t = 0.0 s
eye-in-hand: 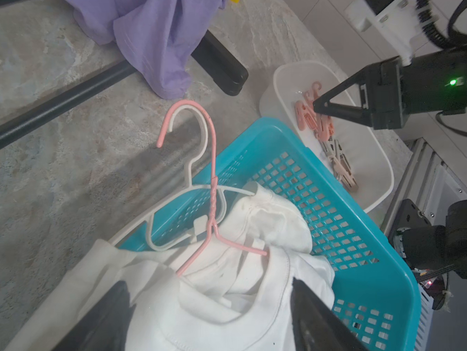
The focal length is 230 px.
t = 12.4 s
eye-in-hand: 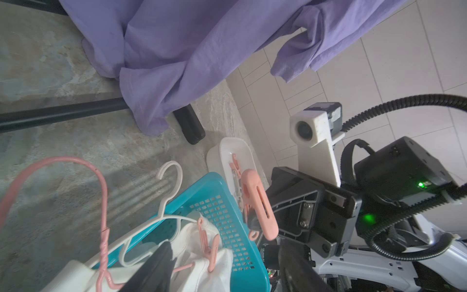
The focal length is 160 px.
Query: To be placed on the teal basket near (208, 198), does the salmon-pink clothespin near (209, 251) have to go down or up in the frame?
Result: Up.
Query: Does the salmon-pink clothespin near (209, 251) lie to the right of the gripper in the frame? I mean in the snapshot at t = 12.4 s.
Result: No.
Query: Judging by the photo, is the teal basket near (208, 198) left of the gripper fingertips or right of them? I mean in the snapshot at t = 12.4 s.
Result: Left.
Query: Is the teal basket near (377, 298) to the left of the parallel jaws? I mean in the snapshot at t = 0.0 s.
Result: No.
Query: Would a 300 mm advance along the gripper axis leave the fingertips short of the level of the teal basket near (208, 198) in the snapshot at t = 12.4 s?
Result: No.
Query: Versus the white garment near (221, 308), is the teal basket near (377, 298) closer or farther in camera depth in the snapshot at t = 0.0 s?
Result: Farther.
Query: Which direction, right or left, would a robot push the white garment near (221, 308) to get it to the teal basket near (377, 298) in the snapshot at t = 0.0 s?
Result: Right.
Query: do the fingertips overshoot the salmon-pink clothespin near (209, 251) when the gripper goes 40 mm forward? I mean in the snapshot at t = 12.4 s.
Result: No.
